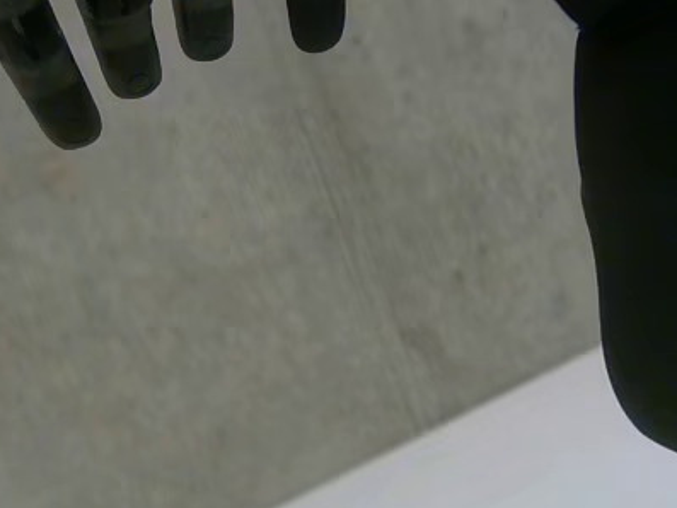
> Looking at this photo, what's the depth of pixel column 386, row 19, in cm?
~71.0 cm.
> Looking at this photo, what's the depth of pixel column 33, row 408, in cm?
~62.9 cm.
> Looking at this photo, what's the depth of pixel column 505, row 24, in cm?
~74.6 cm.
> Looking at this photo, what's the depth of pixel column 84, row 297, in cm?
~63.8 cm.
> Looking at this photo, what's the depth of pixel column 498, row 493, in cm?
~56.7 cm.
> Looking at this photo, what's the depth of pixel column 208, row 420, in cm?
~67.7 cm.
